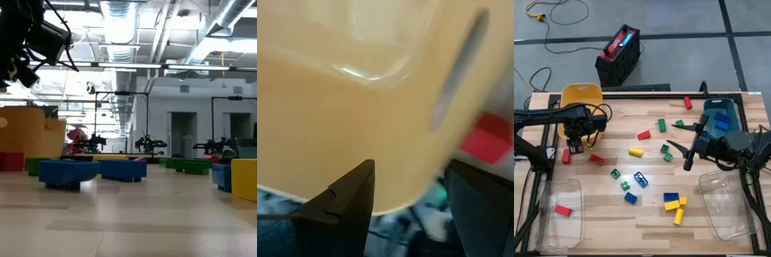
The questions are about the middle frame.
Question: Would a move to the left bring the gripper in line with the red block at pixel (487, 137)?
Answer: No.

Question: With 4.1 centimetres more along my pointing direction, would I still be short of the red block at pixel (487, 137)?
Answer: Yes.

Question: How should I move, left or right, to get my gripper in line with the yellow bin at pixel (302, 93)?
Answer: Left.

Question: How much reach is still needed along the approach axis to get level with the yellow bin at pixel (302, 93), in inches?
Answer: 3.4 inches.

